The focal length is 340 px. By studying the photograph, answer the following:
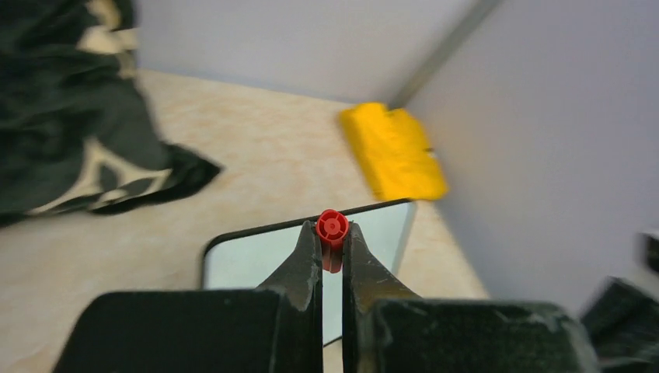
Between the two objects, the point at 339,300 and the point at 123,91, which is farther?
the point at 339,300

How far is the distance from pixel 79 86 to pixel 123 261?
0.210 metres

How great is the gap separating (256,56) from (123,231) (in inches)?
17.29

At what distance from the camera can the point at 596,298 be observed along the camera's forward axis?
278mm

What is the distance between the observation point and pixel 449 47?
2.910 feet

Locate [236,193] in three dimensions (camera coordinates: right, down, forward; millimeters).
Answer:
(-163, 12, 557)

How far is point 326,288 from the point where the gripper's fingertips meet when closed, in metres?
0.288

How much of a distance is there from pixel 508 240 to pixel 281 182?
558 millimetres

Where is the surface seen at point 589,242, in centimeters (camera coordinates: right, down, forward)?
(51.6, 11.4, 67.3)

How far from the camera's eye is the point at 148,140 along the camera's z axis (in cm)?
43.1

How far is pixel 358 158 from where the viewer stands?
791 millimetres

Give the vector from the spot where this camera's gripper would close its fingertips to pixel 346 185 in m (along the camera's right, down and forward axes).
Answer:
(0.026, -0.022, 0.576)

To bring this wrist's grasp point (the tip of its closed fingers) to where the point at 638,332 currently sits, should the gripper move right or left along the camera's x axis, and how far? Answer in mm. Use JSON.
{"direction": "right", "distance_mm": 227}

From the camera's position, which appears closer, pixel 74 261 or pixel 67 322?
pixel 67 322

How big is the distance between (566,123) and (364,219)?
1.849 ft

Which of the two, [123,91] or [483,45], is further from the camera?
[483,45]

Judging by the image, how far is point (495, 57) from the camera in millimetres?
807

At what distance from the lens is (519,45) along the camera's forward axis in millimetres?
762

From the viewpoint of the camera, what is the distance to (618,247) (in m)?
0.638

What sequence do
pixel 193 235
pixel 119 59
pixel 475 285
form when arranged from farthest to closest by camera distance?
1. pixel 475 285
2. pixel 193 235
3. pixel 119 59

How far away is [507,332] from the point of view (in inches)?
1.26

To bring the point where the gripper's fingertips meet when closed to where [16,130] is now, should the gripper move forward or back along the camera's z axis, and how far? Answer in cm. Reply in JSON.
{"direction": "forward", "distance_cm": 13.0}

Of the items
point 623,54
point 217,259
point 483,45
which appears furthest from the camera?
point 483,45

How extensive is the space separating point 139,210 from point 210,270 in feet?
0.764

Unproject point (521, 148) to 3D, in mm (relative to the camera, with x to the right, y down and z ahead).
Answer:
(430, -89, 768)

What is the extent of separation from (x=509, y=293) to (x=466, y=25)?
67.4 cm

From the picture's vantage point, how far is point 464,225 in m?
0.880
